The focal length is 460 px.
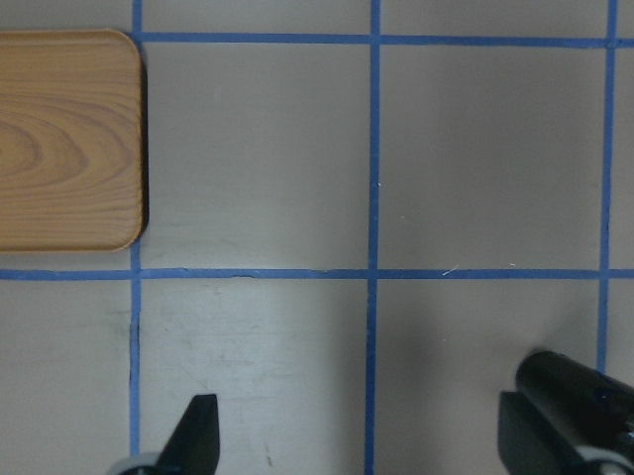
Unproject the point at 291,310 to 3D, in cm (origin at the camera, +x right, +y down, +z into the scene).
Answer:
(-3.1, 7.6, 47.3)

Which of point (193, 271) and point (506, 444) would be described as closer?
point (506, 444)

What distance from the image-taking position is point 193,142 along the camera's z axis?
46.7 centimetres

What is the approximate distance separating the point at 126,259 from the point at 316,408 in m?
0.248

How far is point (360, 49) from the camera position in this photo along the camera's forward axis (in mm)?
469

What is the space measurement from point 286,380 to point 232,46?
1.141 feet

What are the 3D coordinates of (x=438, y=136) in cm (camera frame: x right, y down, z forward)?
(12.1, -10.4, 47.2)

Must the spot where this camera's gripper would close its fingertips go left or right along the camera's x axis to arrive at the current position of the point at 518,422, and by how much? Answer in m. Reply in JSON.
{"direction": "right", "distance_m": 0.045}

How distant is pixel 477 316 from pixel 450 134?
19.1 centimetres

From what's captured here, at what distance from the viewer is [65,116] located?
461 millimetres

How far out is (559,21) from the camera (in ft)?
1.547

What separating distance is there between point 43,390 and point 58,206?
19.1cm

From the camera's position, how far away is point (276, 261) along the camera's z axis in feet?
1.548

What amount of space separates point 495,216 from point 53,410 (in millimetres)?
499

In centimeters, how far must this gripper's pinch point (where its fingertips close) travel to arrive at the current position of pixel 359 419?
34.4

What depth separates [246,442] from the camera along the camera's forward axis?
0.475 m

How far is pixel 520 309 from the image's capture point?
478 millimetres

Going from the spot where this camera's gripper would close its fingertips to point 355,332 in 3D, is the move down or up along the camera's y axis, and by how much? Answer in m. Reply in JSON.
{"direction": "down", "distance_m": 0.041}

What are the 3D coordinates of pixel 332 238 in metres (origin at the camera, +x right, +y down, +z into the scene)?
(0.011, 0.002, 0.472)

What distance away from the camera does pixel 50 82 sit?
1.510 feet

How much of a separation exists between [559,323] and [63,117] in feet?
1.809

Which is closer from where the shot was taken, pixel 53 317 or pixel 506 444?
pixel 506 444

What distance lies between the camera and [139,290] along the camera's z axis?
0.469 m

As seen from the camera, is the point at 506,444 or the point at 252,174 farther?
the point at 252,174

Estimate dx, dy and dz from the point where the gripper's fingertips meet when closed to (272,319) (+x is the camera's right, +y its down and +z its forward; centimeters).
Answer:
(-6.2, 2.7, 31.2)
